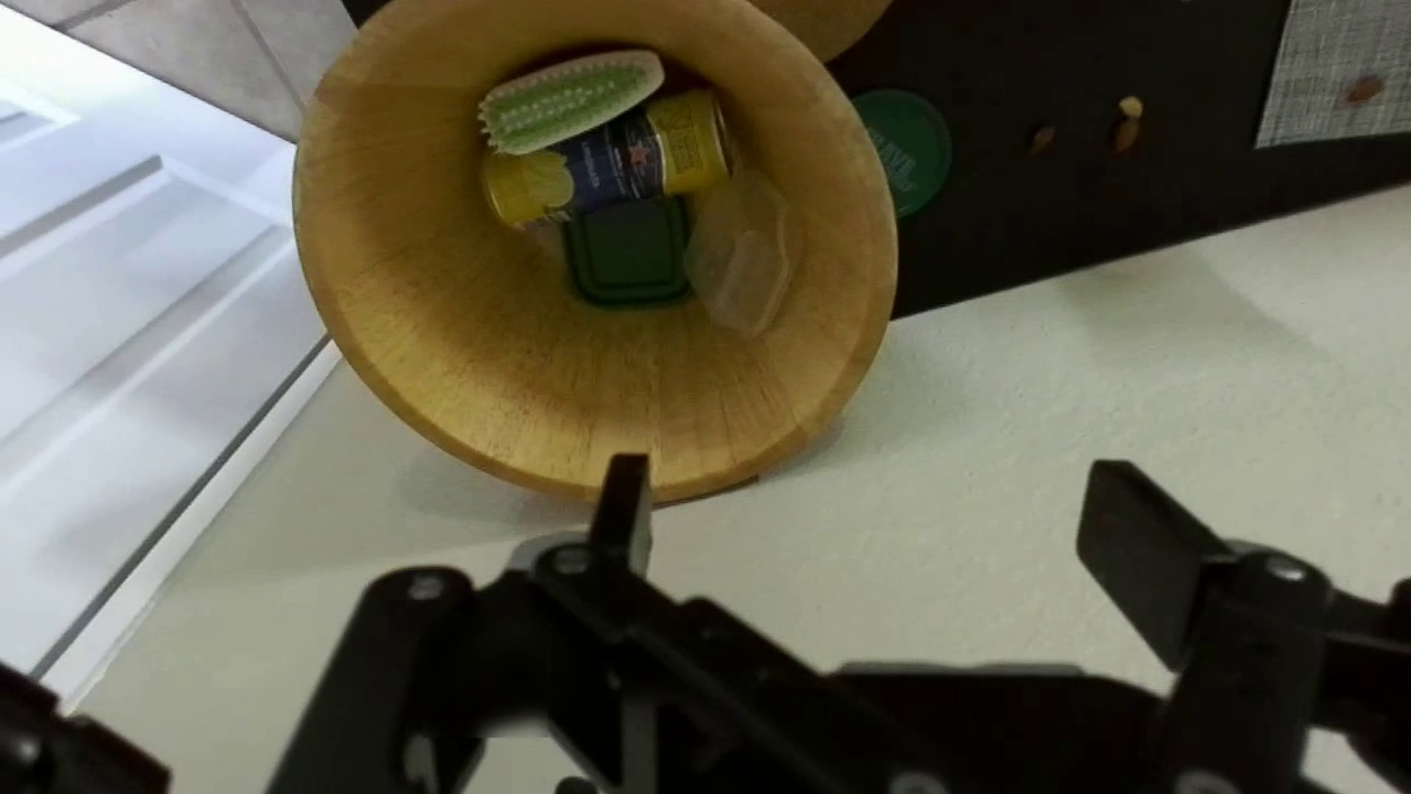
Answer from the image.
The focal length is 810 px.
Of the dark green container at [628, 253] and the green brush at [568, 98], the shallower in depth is the green brush.
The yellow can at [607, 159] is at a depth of 47 cm.
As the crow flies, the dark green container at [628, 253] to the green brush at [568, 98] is 13 cm.
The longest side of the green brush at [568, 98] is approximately 11 cm.
